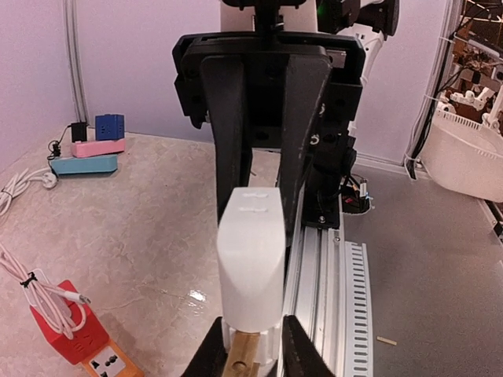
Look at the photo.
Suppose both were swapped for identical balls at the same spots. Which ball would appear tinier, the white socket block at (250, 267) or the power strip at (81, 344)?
The power strip
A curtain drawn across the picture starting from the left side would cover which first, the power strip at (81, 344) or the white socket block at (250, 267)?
The power strip
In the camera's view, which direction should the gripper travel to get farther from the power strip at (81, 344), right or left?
Right
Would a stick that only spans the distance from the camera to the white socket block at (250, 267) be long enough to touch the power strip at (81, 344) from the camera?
No
